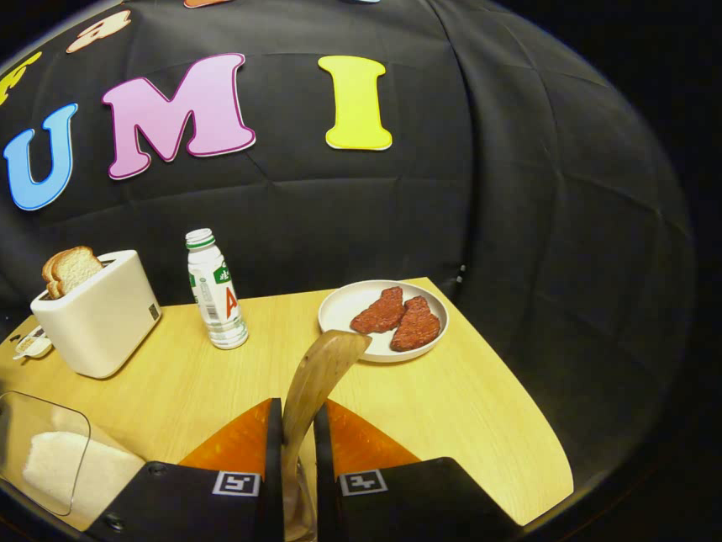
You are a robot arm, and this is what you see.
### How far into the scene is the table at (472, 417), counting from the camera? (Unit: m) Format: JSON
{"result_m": 0.251}

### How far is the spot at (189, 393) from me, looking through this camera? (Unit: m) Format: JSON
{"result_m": 0.267}

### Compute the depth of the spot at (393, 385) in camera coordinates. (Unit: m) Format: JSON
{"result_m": 0.308}

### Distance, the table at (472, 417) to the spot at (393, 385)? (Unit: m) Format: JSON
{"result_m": 0.114}

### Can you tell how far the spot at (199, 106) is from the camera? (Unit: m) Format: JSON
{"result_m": 0.394}

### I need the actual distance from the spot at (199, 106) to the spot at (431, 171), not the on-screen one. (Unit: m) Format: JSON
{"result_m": 0.581}

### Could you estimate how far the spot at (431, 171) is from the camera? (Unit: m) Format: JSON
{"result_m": 0.648}

